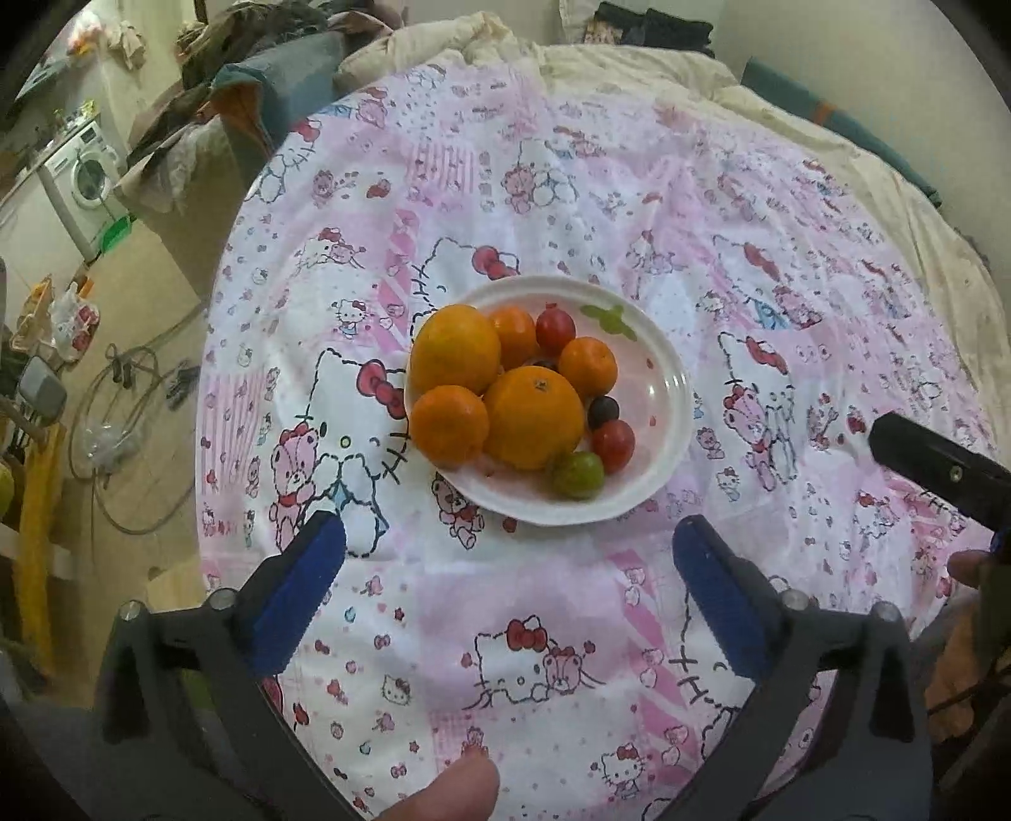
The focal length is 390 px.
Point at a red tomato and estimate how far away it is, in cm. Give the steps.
Pixel: (612, 443)
Edge pixels: (603, 424), (626, 464)
Apparent size = √((626 − 603)² + (464 − 424)²) = 46 px
Physical size ≈ 3.0 cm
Distance = focal length × physical size ÷ apparent size = 390 × 3.0 ÷ 46 = 25.4 cm
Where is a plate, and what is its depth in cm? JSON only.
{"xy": [651, 391], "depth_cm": 27.4}
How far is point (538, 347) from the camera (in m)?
0.28
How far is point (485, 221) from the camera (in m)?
0.36
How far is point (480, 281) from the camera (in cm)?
32.0
